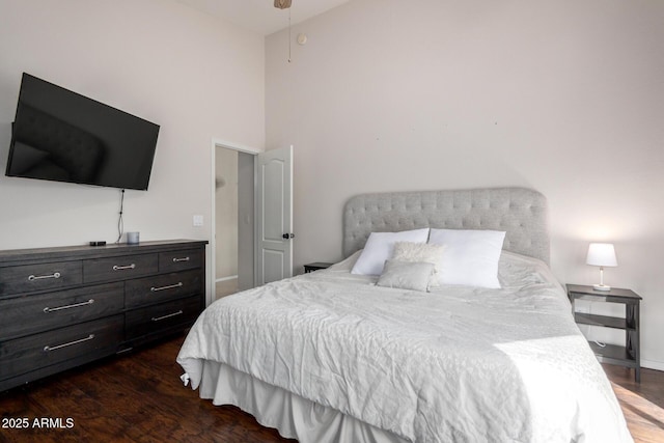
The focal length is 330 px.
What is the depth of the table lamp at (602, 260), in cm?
241.0
